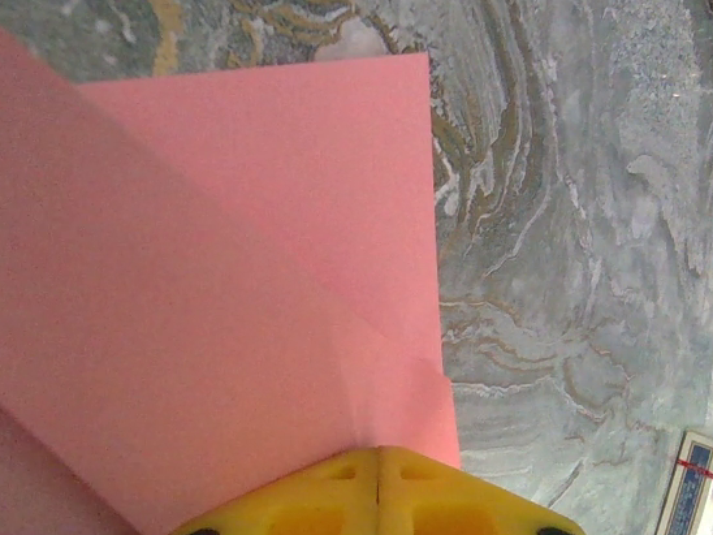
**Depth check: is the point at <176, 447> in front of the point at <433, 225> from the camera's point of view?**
yes

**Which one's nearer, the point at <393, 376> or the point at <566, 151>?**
point at <393, 376>

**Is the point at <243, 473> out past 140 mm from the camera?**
no

